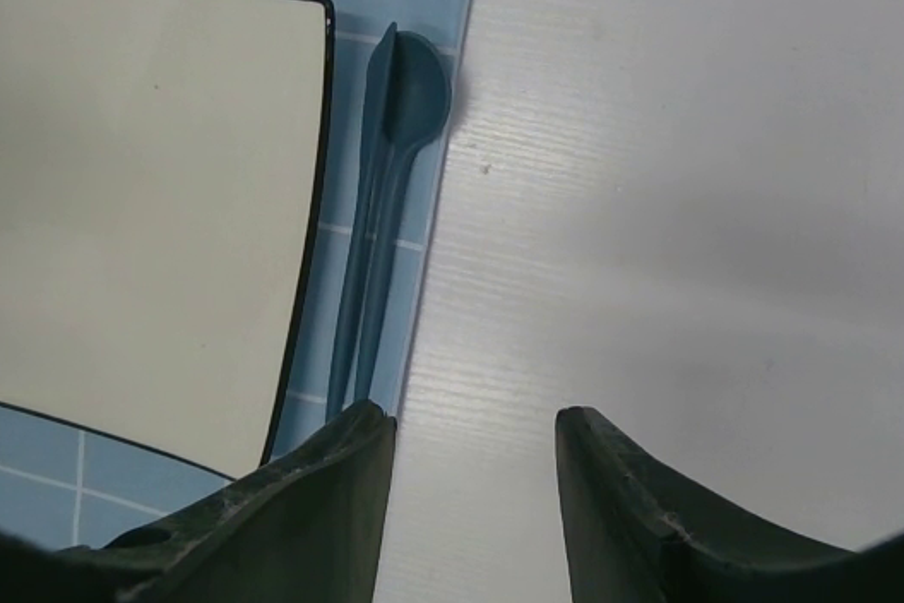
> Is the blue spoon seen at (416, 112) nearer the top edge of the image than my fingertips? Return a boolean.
True.
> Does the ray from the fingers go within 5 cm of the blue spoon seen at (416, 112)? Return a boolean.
True
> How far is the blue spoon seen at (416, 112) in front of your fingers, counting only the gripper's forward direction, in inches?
6.6 in.
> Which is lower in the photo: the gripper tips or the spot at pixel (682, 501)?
The spot at pixel (682, 501).
